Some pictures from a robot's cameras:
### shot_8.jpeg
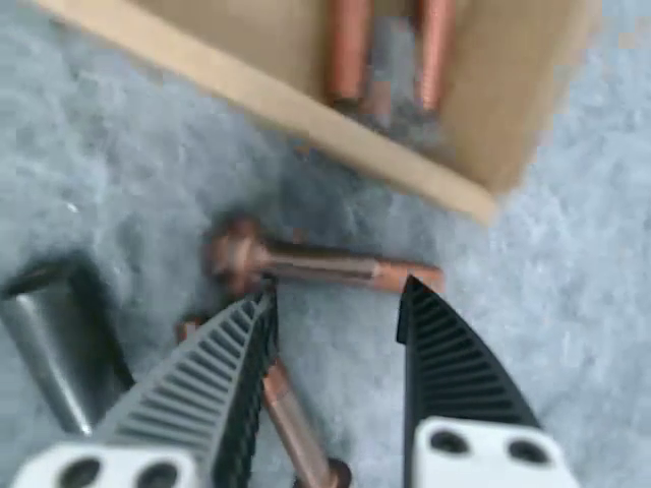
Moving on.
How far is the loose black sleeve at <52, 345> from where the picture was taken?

About 9.3 cm.

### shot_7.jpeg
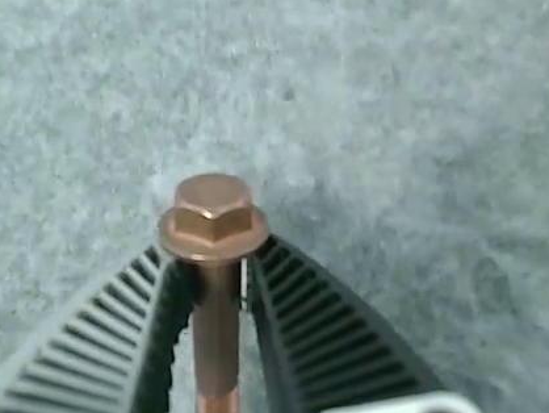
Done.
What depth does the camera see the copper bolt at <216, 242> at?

The camera is 11.6 cm from the copper bolt at <216, 242>.

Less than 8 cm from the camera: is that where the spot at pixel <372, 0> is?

no

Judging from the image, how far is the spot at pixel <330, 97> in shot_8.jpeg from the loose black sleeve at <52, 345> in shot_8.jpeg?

They're about 8.1 cm apart.

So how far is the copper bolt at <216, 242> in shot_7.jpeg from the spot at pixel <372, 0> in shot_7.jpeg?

Looks like 12.6 cm.

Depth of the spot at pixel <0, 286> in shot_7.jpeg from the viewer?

Estimated at 17.5 cm.

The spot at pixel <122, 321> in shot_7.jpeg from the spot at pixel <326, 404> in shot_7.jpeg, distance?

Close to 3.6 cm.

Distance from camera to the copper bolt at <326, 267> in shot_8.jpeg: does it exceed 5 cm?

yes

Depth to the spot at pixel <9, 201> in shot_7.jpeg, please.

That's 18.5 cm.

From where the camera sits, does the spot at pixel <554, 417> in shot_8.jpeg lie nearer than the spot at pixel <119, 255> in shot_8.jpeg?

no

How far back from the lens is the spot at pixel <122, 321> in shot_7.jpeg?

It's about 9.9 cm away.

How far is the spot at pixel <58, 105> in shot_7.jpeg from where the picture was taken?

Around 19.7 cm.

